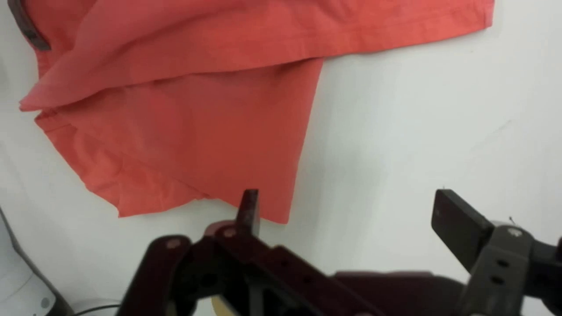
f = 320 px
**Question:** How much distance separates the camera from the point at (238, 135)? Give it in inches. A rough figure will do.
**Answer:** Roughly 12 inches

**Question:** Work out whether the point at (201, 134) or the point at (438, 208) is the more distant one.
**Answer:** The point at (201, 134)

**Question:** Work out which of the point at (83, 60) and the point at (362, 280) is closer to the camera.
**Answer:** The point at (362, 280)

